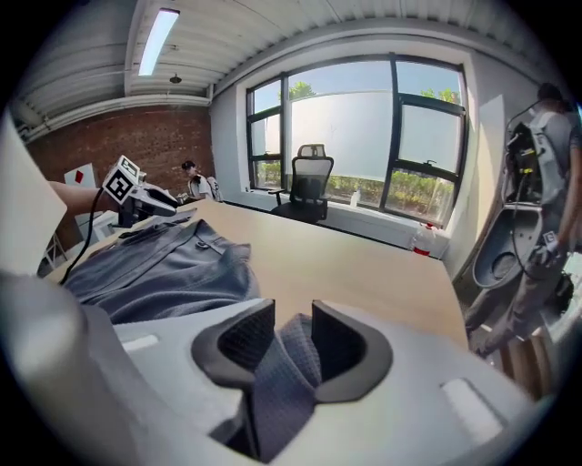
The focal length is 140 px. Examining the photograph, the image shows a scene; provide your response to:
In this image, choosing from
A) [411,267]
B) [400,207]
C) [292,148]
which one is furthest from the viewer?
[292,148]

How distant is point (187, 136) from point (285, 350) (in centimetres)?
389.0

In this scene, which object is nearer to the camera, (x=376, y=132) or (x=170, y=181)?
(x=376, y=132)

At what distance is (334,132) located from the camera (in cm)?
165.2

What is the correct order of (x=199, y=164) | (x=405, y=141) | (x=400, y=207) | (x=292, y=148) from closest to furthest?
(x=405, y=141), (x=400, y=207), (x=292, y=148), (x=199, y=164)

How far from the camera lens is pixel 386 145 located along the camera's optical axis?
134.7cm

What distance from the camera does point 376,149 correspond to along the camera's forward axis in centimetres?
144.3

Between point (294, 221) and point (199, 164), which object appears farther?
point (199, 164)

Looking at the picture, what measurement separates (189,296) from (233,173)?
10.251 ft

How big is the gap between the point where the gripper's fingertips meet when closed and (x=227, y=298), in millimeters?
90

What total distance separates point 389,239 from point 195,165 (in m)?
4.04

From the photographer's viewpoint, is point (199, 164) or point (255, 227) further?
point (199, 164)

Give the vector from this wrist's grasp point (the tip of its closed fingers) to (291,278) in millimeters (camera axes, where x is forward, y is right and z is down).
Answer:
(98, 6, 16)

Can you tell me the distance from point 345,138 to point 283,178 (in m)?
1.23

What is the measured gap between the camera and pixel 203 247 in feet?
0.87

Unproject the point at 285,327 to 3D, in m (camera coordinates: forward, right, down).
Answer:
(0.130, -0.007, 0.101)

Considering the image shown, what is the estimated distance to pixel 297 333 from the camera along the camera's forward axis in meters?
0.12

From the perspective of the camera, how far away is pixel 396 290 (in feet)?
0.56

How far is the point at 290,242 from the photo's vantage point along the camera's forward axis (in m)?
0.29

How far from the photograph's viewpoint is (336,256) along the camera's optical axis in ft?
0.82

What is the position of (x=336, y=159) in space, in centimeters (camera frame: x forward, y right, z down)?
(180.8, 65.3, -107.2)

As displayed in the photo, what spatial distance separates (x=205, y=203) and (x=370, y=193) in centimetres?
194.3

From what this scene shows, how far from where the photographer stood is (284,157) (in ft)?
7.21

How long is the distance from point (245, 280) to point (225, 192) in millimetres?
3540

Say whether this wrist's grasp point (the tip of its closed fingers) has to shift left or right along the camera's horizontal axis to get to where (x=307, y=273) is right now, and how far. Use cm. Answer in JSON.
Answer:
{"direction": "right", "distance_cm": 3.2}

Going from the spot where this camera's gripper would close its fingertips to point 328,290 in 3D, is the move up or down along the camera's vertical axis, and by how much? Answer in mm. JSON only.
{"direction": "down", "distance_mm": 29}

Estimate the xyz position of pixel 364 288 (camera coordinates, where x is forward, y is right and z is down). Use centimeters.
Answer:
(18.1, 10.7, 8.3)
